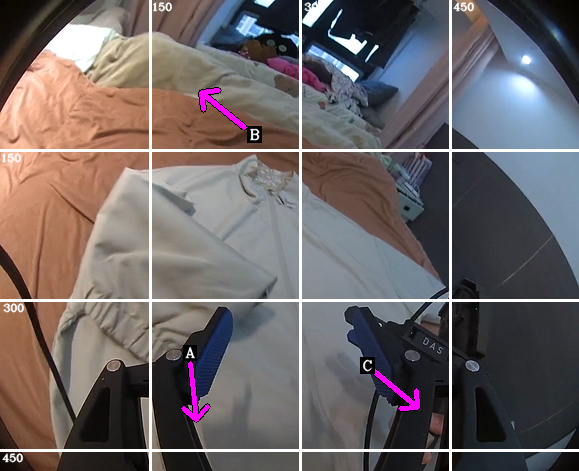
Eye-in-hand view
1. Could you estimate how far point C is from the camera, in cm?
~4.5 centimetres
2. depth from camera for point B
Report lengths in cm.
~63.0 centimetres
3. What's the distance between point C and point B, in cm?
~93.9 centimetres
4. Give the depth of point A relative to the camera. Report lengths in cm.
~16.6 centimetres
